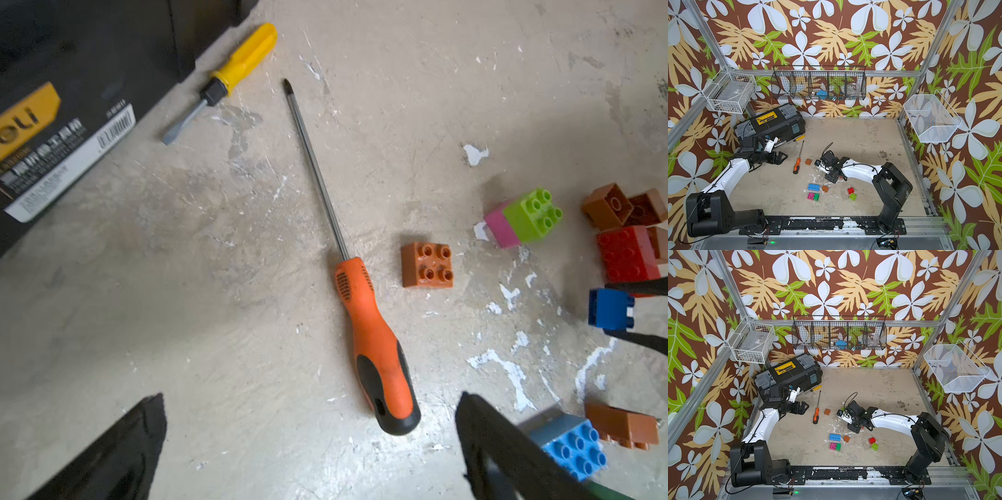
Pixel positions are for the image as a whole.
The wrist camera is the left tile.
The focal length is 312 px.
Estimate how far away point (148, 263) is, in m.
0.200
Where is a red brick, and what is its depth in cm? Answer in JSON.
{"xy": [624, 254], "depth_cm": 30.0}
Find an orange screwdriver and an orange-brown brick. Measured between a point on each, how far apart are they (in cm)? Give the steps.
Orange screwdriver: at (375, 341), depth ≈ 20.2 cm
Orange-brown brick: at (426, 264), depth ≈ 23.7 cm
Gap across the image ≈ 6.3 cm
Depth gap = 23.7 − 20.2 = 3.5 cm
Distance = √(gap across the image² + depth gap²) = √(6.3² + 3.5²) = 7.2 cm
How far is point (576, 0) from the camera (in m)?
0.424
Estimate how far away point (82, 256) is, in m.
0.190
